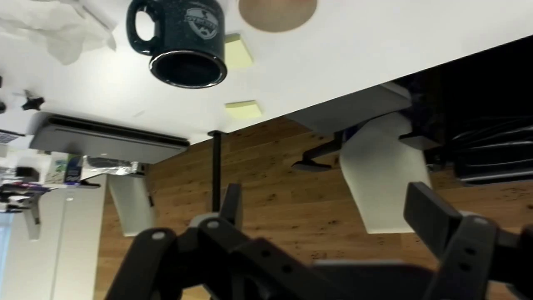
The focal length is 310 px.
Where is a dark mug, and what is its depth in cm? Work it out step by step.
Location: (184, 48)
Edge pixels: (130, 44), (224, 44)
Span in pixels = 224 - 130 = 94 px
Real span ≈ 11.7 cm
Depth = focal length * real span / span in pixels = 310 * 11.7 / 94 = 38.6 cm
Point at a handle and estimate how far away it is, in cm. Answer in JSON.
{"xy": [143, 46], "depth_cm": 38.2}
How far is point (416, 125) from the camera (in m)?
1.439
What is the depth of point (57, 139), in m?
0.830
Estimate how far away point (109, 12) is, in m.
0.428
